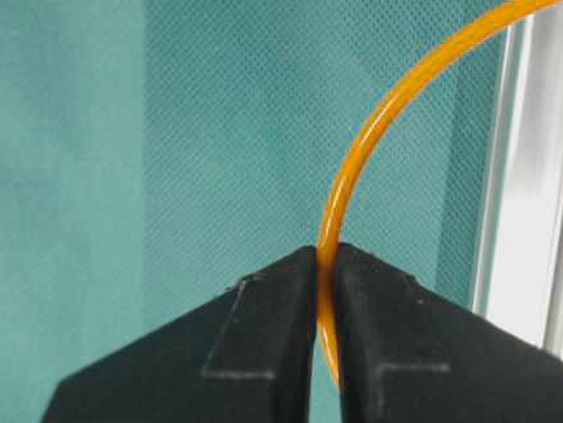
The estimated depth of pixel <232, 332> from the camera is 100 millimetres.
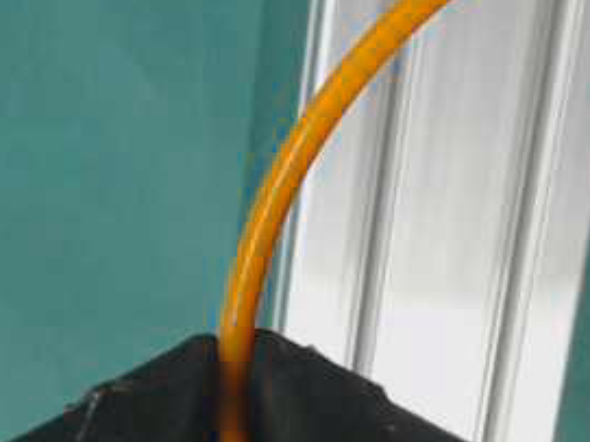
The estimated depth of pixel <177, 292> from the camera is 322 millimetres.
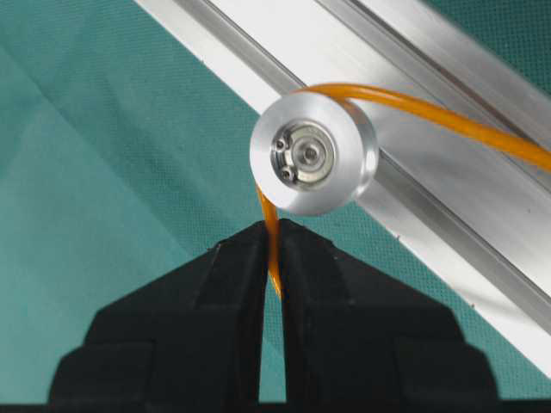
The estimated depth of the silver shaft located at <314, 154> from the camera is 144 millimetres.
